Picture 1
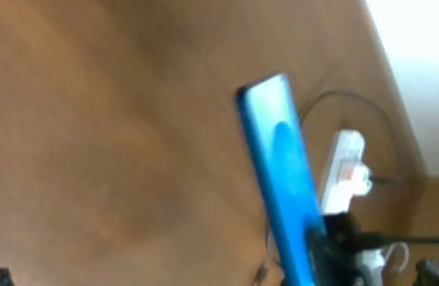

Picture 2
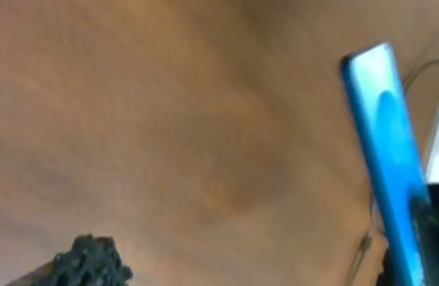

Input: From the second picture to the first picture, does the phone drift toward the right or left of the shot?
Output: left
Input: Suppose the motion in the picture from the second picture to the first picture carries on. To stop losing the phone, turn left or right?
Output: left
